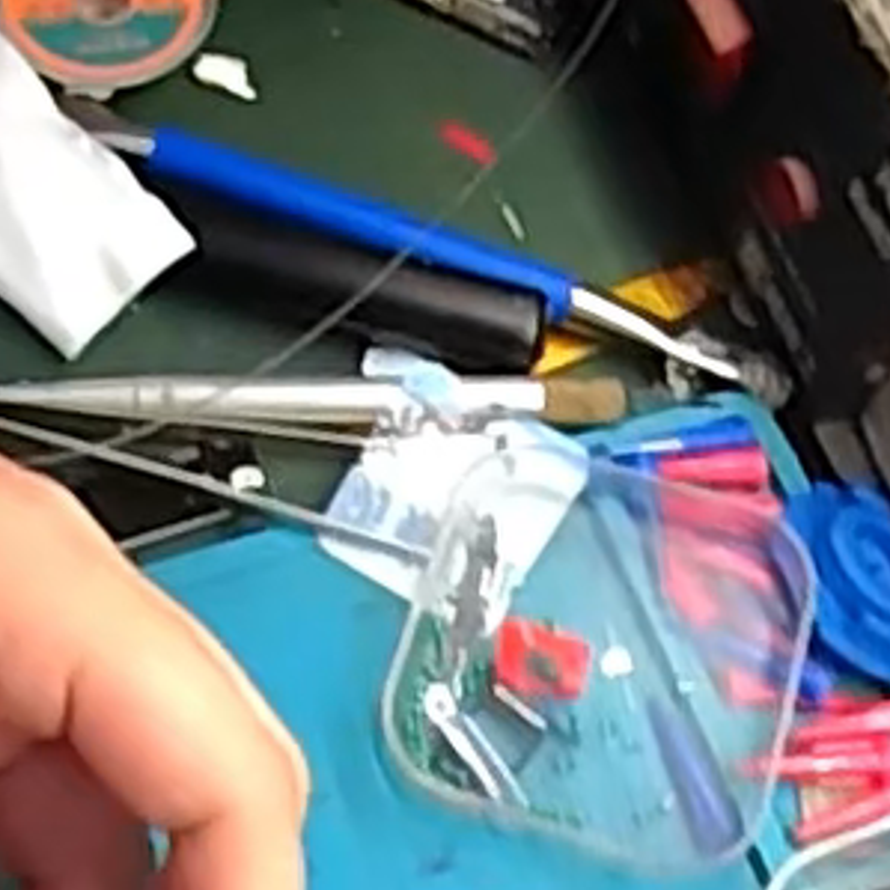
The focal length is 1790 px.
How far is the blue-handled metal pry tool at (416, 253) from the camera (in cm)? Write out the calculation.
Edge pixels: (92, 128), (731, 361)
Actual size across the view: about 13.4 cm
Apparent size = sqrt((731 - 92)^2 + (361 - 128)^2) = 680 px
Distance from the camera = focal length * actual size / apparent size = 1790 * 13.4 / 680 = 35.3 cm
